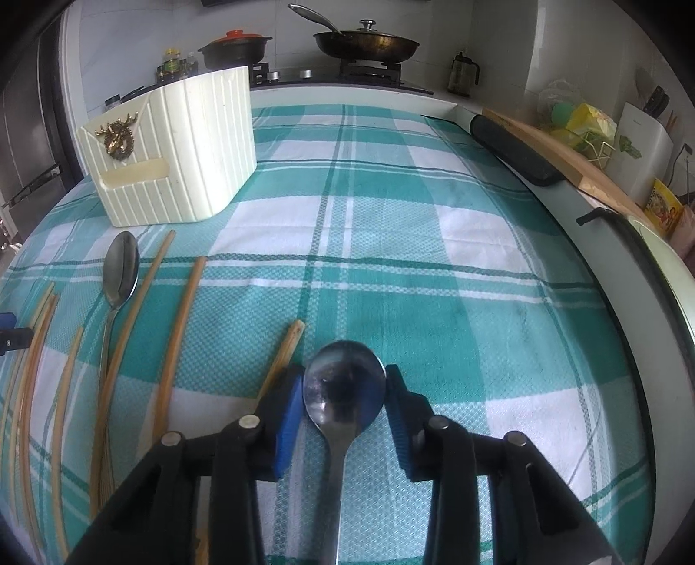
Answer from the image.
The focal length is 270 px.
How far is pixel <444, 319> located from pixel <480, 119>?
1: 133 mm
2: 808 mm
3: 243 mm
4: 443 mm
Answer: 4
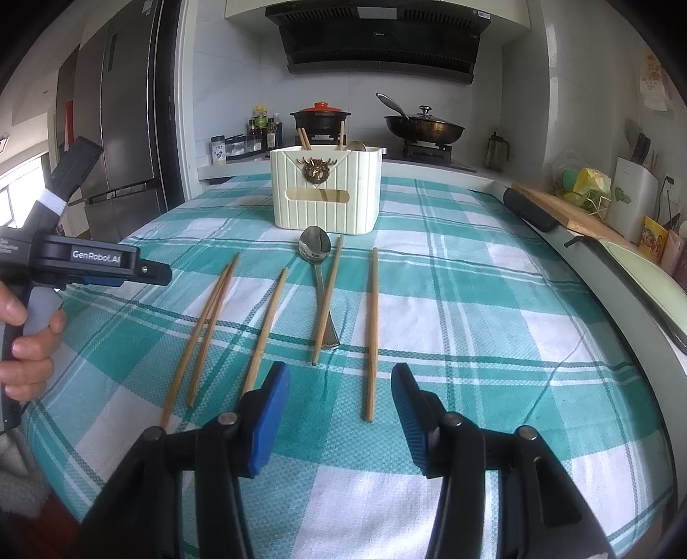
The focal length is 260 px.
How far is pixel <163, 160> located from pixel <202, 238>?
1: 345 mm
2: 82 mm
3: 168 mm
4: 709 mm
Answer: 4
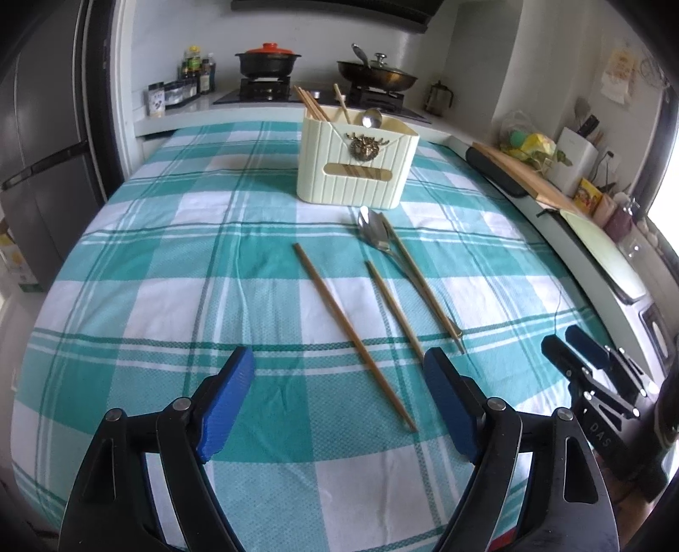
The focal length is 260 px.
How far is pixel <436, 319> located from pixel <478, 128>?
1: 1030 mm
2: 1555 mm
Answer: 1
